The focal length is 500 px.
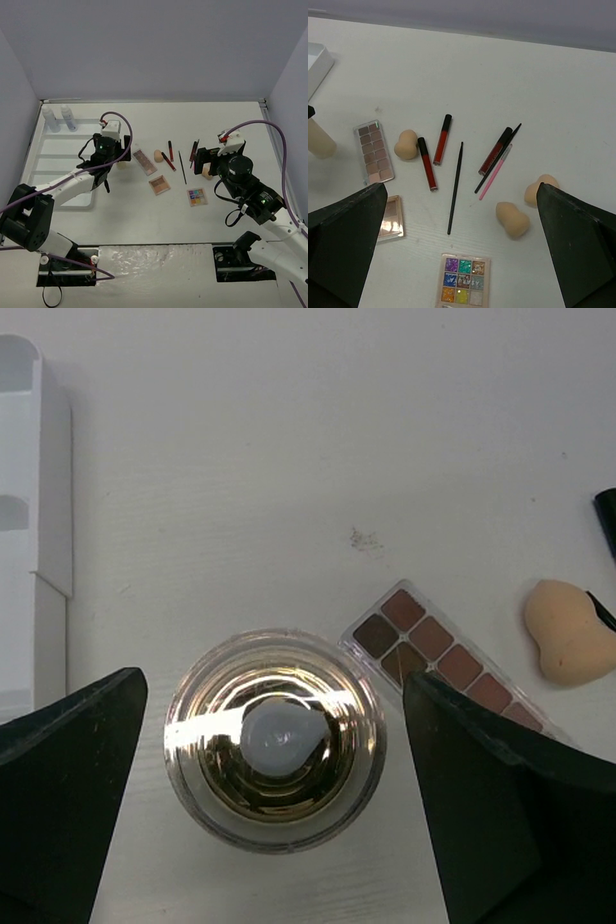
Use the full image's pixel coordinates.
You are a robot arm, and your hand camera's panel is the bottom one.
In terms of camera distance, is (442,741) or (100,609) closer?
(442,741)

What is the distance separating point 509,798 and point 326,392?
28.4 cm

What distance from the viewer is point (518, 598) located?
28.0 centimetres

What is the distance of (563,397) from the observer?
0.321 metres

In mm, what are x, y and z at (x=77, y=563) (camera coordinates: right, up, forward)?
(-124, 29, 266)

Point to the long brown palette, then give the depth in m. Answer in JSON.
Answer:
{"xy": [439, 655], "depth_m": 0.263}

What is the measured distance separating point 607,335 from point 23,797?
0.417m

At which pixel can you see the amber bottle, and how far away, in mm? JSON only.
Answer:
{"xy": [275, 737], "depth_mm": 99}

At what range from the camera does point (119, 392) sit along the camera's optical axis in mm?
297

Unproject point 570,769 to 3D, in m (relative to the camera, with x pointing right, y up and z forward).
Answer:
(0.040, -0.024, 0.077)

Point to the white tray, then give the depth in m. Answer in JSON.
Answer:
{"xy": [51, 501], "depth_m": 0.244}

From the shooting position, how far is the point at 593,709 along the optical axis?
265 mm

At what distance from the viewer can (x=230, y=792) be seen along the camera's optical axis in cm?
10.2

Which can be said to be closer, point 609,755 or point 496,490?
point 609,755

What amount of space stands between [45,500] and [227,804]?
19.8 cm

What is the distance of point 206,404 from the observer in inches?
11.79

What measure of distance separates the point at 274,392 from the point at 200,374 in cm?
4.6

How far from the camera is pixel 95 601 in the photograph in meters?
0.261

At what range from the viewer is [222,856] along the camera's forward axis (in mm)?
231

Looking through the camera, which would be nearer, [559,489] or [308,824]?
[308,824]
